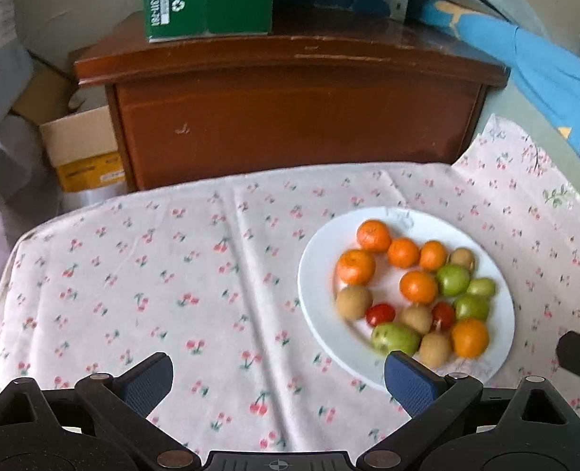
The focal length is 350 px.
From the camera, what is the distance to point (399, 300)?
0.947 feet

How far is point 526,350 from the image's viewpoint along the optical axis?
26.1 cm

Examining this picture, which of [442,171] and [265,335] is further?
[442,171]

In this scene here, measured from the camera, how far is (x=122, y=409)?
0.07 m

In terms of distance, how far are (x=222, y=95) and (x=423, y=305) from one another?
268mm

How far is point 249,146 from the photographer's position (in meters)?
0.38

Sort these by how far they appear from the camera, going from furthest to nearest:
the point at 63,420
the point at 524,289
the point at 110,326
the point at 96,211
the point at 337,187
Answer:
the point at 337,187, the point at 96,211, the point at 524,289, the point at 110,326, the point at 63,420

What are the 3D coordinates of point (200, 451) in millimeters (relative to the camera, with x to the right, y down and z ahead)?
(-59, 140, 195)

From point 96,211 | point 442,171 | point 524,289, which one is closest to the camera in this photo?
point 524,289

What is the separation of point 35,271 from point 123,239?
0.10m

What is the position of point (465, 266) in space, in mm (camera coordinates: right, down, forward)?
(160, 25, 295)

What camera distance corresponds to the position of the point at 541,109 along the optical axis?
0.32 m

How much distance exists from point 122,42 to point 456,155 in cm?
44.5

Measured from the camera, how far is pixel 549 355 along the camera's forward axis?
0.25m

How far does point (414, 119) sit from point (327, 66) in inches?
5.49

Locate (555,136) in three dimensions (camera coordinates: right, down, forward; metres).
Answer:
(0.301, -0.121, 0.309)

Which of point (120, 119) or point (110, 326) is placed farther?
point (120, 119)

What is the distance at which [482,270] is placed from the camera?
31.1cm

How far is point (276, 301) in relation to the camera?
286mm

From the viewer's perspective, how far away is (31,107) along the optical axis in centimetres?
40.8

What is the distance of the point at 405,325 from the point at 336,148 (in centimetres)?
23.8

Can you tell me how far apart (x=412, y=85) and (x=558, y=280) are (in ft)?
0.91

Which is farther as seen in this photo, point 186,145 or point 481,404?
point 186,145
